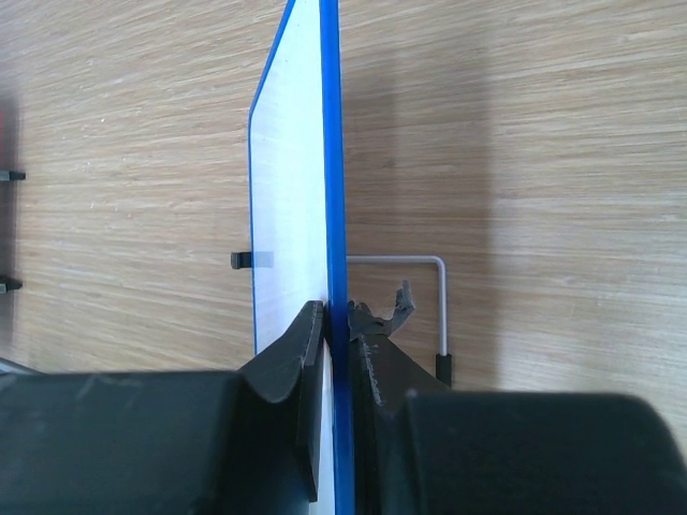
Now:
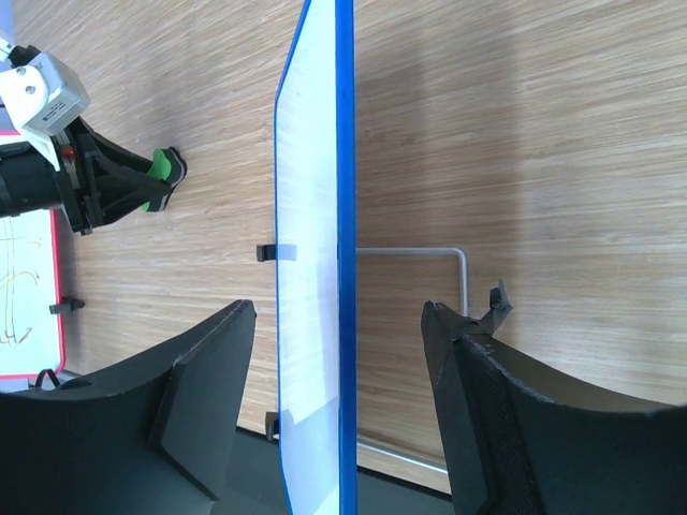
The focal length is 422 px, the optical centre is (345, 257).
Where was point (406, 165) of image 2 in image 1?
[385, 187]
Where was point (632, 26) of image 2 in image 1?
[605, 92]
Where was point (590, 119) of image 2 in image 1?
[561, 170]
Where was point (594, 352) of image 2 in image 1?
[542, 383]
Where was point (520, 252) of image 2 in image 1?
[485, 284]
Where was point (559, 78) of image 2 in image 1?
[537, 128]
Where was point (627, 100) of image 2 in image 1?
[594, 157]
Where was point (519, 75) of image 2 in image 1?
[500, 119]
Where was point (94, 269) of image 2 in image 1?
[38, 250]
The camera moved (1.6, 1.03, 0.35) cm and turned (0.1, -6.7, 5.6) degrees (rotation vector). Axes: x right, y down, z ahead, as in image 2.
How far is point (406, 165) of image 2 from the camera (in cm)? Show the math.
In image 1: (385, 187)
Lens distortion: small
With the camera's turn undone = (385, 187) rotated by (-0.1, 6.7, -5.6) degrees = (428, 180)
Parallax in x = 428 - 406 = 22 px
Pixels from centre = 428 - 345 = 83 px
Depth = (focal length × move right - pixels from centre × move ahead) / parallax = (422 × 1.6 - 83 × 0.35) / 22 = (675.2 - 29.05) / 22 = 646.15 / 22 = 29.4 cm
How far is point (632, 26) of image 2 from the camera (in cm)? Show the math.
In image 1: (605, 92)
Lens distortion: small
With the camera's turn undone = (605, 92) rotated by (-0.1, 6.7, -5.6) degrees = (659, 50)
Parallax in x = 659 - 632 = 27 px
Pixels from centre = 659 - 345 = 314 px
Depth = (focal length × move right - pixels from centre × move ahead) / parallax = (422 × 1.6 - 314 × 0.35) / 27 = (675.2 - 109.9) / 27 = 565.3 / 27 = 20.9 cm
